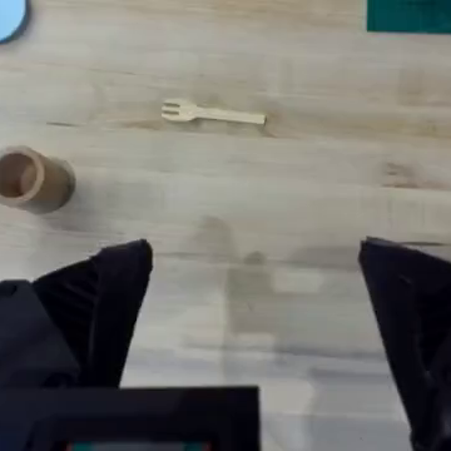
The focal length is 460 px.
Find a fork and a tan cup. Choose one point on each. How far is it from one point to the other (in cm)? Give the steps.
Fork: pixel (181, 110), depth ≈ 49.8 cm
Tan cup: pixel (28, 181), depth ≈ 46.8 cm
Offset in the image plane ≈ 17.1 cm
Depth offset = 49.8 - 46.8 = 3.0 cm
Straight-line distance = √(offset in the image plane² + depth offset²) = √(17.1² + 3.0²) = 17.4 cm
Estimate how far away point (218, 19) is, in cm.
51.7
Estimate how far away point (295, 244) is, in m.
0.49
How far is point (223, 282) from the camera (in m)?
0.48
